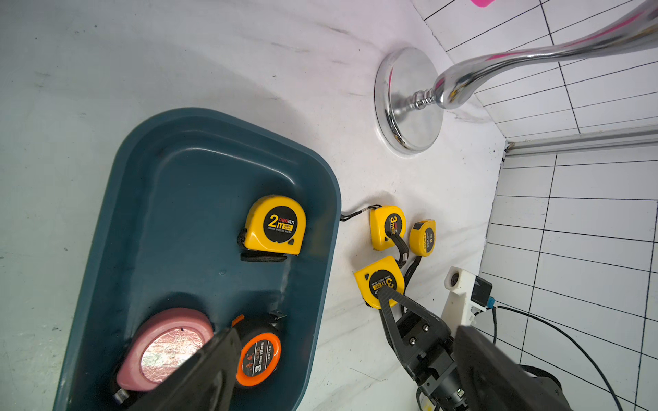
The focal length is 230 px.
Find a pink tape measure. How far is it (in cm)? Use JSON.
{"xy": [162, 350], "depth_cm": 18.3}
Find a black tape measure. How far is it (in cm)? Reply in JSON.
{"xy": [258, 355], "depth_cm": 21.5}
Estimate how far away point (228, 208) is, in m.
0.23
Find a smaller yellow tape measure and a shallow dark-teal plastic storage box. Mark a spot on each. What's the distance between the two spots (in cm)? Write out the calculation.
Smaller yellow tape measure: at (424, 237), depth ~ 38.3 cm
Shallow dark-teal plastic storage box: at (228, 119), depth ~ 16.3 cm
Offset across the image ~ 24.5 cm
Depth offset = 38.3 - 16.3 = 22.0 cm
Straight-line distance = sqrt(offset across the image**2 + depth offset**2) = sqrt(24.5**2 + 22.0**2) = 32.9 cm
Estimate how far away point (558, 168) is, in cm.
58.3
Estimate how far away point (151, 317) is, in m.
0.19
